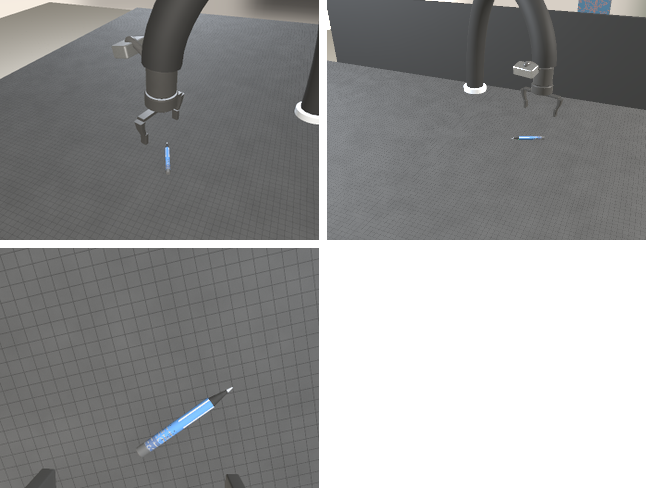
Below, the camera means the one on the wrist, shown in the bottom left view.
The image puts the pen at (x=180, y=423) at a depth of 231 mm.
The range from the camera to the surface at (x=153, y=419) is 241 mm.
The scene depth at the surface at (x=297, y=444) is 241 mm.
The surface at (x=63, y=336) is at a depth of 236 mm.
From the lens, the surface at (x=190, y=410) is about 233 mm away.
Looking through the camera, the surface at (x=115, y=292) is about 233 mm away.
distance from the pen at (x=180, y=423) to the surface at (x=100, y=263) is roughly 146 mm
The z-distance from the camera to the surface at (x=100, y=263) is 231 mm.
